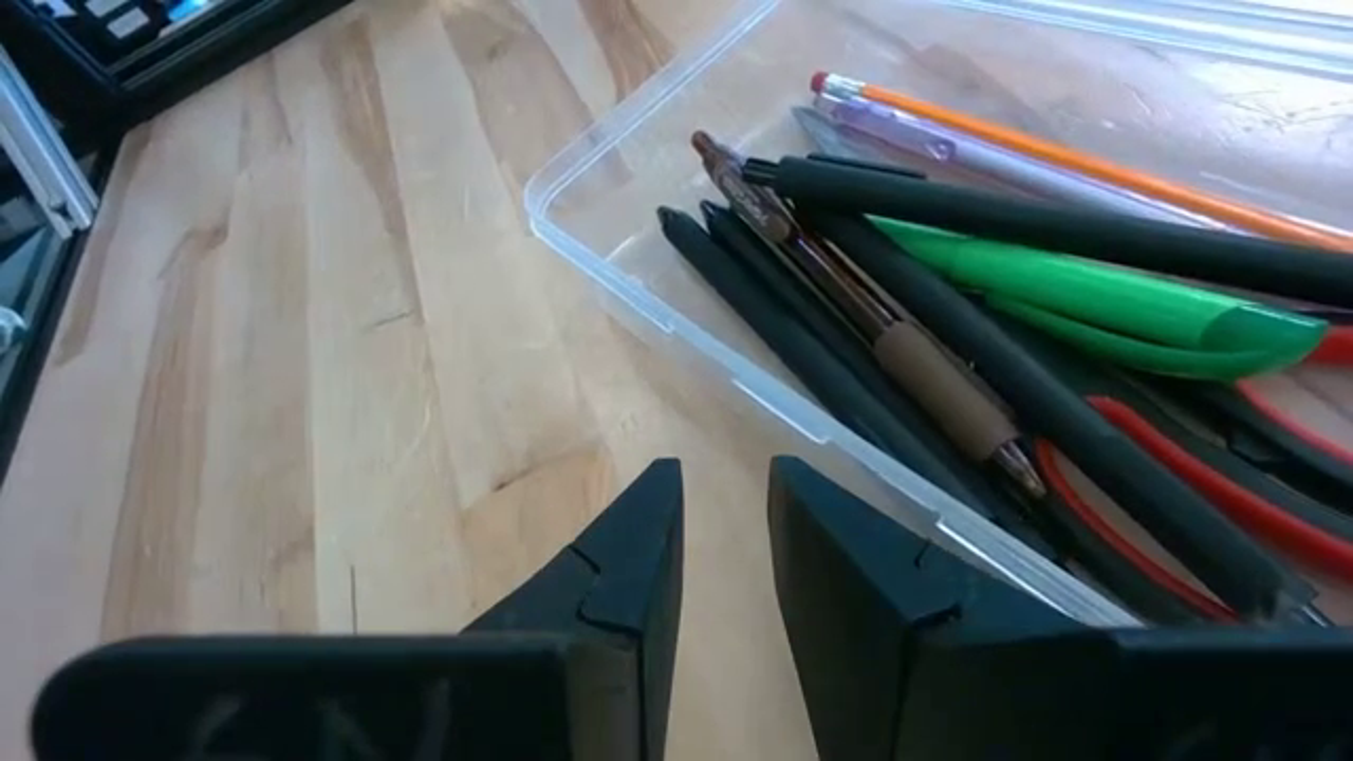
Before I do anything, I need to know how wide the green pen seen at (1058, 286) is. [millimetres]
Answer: That'd be about 17 millimetres.
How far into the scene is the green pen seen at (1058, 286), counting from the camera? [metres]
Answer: I'd say 0.136 metres.
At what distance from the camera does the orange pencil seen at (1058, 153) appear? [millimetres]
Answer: Looks like 172 millimetres.
